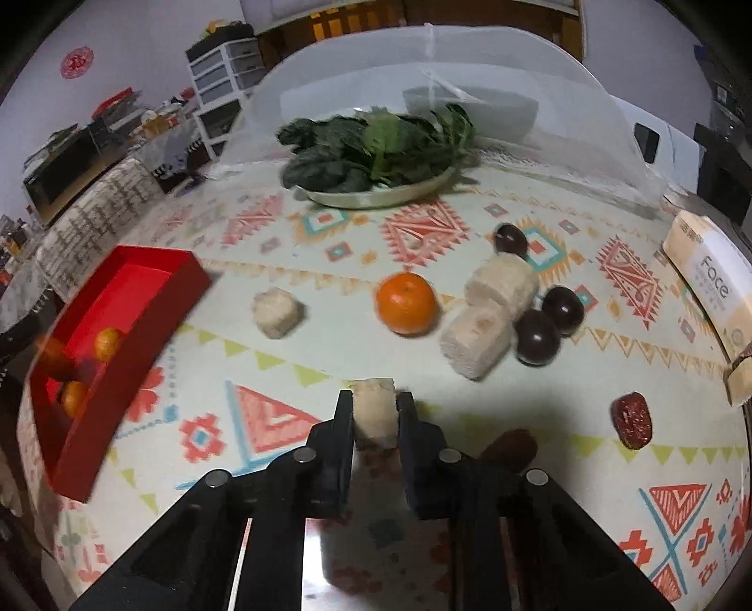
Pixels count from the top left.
> nearer the camera? the pale chunk at (507, 281) or the red tray at (142, 291)
pale chunk
> Find the true width of the orange at (405, 300). Report lengths in centimetres. Roughly is fine. Digits only.
3
> Give the 3D distance separating the red tray at (142, 291) and the pale chunk at (507, 281). Report lengths in centimetres. Roughly is fine. Digits only.
33
